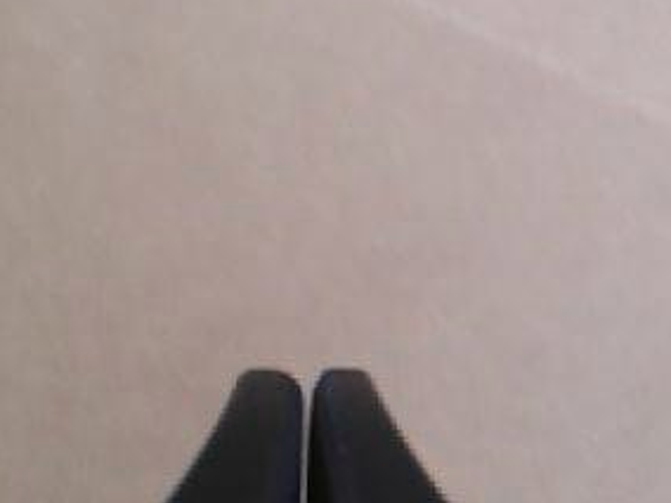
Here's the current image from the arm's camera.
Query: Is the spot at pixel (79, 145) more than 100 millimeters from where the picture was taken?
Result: Yes
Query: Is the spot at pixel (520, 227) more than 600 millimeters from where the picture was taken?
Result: No
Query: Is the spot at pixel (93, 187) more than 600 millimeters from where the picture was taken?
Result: No
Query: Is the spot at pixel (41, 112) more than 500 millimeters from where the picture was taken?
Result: No
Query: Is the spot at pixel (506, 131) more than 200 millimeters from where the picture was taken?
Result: Yes
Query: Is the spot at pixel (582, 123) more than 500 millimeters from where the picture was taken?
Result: No
